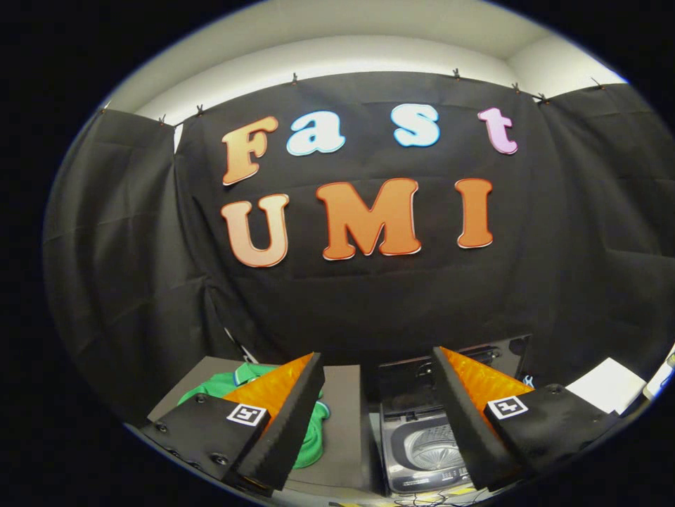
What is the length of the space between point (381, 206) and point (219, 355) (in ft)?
3.570

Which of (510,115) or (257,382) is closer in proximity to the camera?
(257,382)

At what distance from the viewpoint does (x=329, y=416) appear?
0.286 metres

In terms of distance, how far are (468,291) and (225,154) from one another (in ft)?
4.228

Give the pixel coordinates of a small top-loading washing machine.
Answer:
(422,451)

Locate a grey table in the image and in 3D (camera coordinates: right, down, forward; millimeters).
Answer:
(342, 423), at (-9, 315, 265)

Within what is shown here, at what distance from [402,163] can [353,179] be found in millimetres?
204

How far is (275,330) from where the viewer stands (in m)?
0.994

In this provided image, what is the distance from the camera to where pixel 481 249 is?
0.793 metres

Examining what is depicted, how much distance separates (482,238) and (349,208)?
56.0cm

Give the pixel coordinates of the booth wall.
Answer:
(129, 267)

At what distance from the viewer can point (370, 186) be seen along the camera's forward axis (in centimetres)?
81.6

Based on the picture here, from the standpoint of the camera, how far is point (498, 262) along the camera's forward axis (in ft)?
2.578

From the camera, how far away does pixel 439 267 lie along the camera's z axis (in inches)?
32.73

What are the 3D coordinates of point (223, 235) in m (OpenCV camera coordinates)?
(-0.519, -0.092, 0.923)

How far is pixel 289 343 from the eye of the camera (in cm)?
99.8

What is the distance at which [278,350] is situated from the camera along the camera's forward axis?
1.028 metres

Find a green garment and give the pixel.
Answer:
(214,385)

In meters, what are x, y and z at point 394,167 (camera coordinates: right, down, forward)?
(0.208, -0.378, 0.792)

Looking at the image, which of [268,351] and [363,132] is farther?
[268,351]
